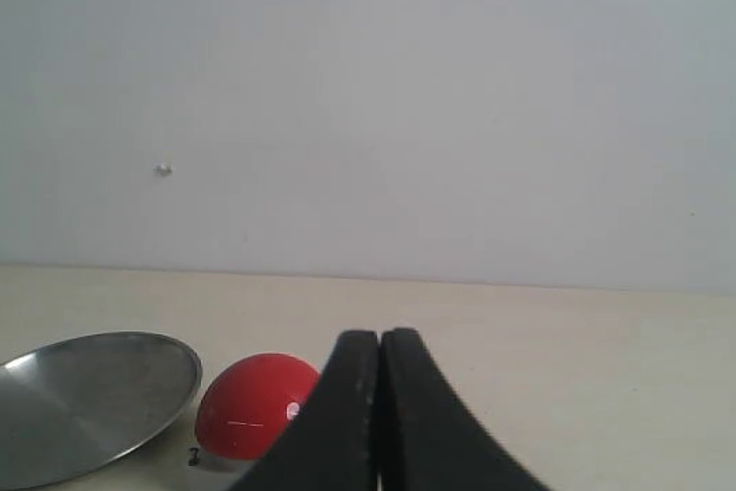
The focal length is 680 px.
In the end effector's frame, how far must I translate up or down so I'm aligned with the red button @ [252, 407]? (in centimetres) 21.1 centimetres down
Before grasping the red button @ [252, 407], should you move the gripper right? no
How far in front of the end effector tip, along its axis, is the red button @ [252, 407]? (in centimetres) approx. 26.6 centimetres
